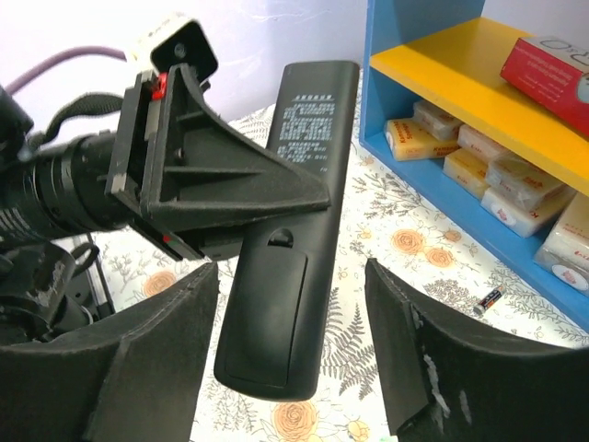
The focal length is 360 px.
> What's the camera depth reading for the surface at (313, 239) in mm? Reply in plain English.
About 165 millimetres from the camera.
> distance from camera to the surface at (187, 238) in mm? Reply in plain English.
Estimated at 190 millimetres.
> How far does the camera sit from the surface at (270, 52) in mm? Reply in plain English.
It's roughly 632 millimetres from the lens.
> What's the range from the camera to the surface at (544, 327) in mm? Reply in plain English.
I'd say 358 millimetres.
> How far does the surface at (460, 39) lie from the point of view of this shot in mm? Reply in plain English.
470 millimetres from the camera.
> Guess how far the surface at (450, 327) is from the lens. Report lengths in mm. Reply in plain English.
I'd say 82 millimetres.
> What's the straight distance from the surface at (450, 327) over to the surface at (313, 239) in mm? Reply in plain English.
roughly 89 millimetres
